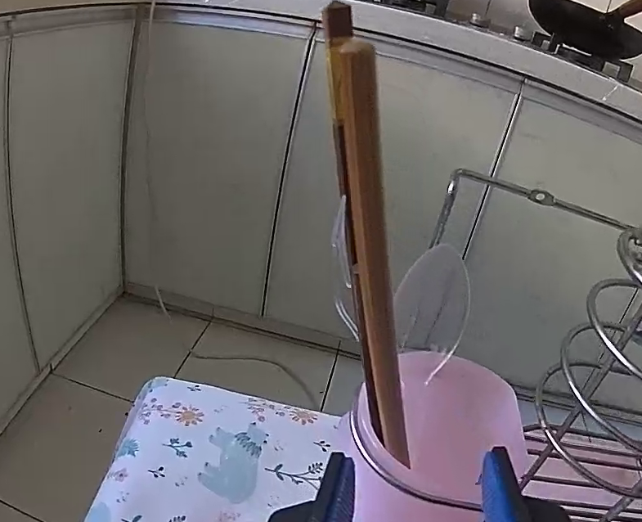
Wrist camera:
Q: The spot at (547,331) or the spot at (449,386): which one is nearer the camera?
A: The spot at (449,386)
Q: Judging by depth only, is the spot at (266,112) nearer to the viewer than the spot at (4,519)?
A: No
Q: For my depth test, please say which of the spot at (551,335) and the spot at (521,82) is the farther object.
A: The spot at (551,335)
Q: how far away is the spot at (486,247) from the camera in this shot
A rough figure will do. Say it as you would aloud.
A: Thirty-nine inches
